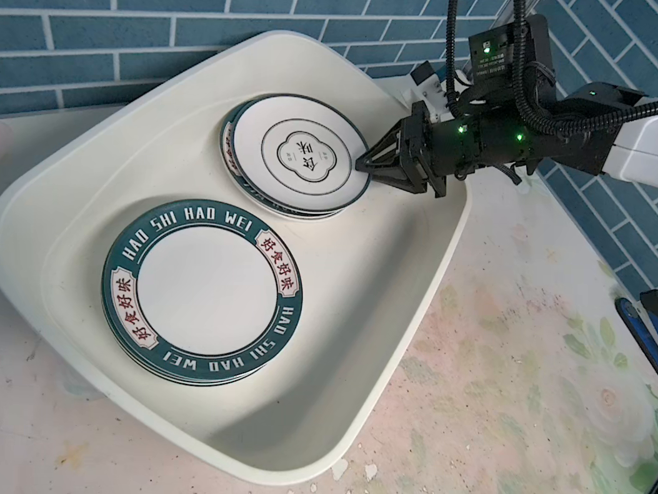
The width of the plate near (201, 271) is 181 mm.
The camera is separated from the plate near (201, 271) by 416 mm.
